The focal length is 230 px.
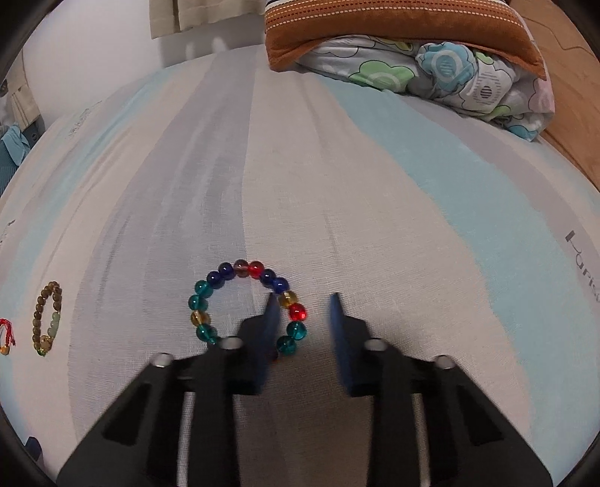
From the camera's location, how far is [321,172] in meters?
0.195

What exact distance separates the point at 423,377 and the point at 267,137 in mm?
257

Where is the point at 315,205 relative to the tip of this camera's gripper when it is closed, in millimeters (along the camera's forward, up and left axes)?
(40, 65, -6)

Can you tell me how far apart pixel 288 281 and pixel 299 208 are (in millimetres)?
60

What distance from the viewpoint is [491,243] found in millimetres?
145

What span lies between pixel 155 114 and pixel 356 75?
438mm

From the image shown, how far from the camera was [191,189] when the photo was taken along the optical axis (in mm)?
183

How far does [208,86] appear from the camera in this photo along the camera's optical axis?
0.403m

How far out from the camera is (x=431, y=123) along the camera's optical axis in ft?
0.970

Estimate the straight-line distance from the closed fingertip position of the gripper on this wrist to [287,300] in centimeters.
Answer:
1.7

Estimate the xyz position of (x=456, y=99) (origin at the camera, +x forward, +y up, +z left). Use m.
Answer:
(0.340, 0.307, -0.318)

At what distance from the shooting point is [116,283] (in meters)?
0.123

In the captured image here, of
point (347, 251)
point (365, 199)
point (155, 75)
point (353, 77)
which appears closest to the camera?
point (347, 251)

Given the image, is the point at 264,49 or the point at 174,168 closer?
the point at 174,168

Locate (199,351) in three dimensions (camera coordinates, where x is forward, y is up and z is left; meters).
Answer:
(0.103, -0.057, 0.057)

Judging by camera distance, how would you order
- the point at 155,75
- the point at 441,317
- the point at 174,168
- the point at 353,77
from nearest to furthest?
the point at 441,317 → the point at 174,168 → the point at 353,77 → the point at 155,75

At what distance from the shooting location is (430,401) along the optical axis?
2.22 inches

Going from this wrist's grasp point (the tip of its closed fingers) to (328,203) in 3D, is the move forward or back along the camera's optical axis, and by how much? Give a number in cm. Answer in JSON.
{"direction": "forward", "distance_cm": 4.0}

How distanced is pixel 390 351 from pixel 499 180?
27.1 cm

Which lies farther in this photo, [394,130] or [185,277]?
[394,130]

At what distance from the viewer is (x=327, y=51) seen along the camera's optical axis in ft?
1.274

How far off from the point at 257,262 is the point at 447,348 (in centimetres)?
12.2

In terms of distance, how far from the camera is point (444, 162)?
0.216m

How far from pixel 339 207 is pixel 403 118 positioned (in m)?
0.247

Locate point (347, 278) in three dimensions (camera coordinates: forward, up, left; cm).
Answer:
(13.1, -2.0, -2.4)

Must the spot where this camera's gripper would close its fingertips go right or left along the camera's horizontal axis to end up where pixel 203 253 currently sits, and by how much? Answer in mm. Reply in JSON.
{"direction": "left", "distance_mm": 69}

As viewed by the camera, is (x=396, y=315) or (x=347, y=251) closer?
(x=396, y=315)
